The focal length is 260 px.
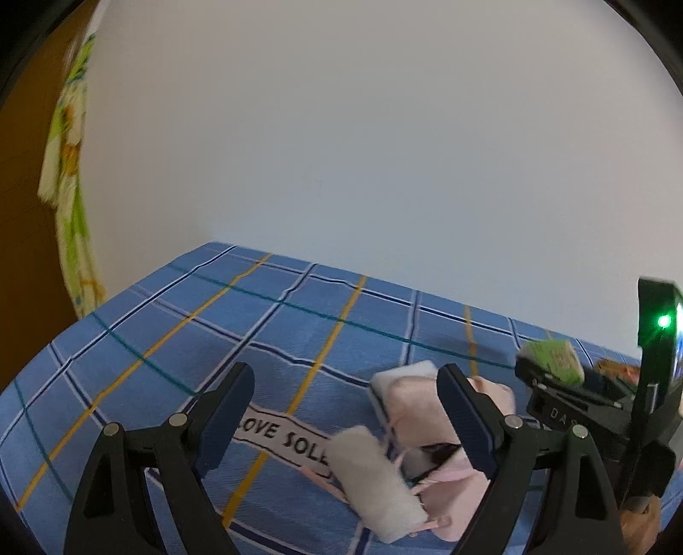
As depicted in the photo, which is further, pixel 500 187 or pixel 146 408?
pixel 500 187

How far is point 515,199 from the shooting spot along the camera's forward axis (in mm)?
278

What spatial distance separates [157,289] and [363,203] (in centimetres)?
30.7

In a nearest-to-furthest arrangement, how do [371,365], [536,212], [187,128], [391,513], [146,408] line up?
[391,513], [146,408], [371,365], [536,212], [187,128]

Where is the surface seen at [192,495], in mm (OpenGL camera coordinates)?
(-34, -46, -39)

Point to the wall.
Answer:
(384, 149)

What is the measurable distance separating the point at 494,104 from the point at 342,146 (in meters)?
0.214

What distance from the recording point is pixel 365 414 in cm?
19.2

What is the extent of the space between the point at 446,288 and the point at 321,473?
30.5 centimetres

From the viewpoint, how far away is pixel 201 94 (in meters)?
0.315

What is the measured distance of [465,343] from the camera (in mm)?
281

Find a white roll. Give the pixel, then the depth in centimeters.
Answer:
[376, 482], 11.9 centimeters

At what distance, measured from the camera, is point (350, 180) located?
33.5cm

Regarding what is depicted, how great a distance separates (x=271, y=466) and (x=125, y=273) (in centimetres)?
82.3

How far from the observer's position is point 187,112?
13.27 inches

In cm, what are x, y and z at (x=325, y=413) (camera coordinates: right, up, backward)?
(-1.4, -9.3, -18.8)

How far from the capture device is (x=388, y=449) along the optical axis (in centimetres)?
16.6

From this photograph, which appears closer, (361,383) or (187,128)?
(361,383)

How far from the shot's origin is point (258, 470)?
137 millimetres
